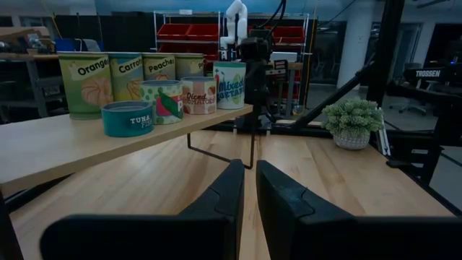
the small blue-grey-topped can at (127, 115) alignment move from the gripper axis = Left 5.5 inches and down 0.9 inches.
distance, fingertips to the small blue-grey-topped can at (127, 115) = 9.0 inches.
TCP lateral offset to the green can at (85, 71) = Left 8.9 inches.
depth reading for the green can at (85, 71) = 13.3 inches.
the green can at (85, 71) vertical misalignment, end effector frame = Up 0.9 inches.
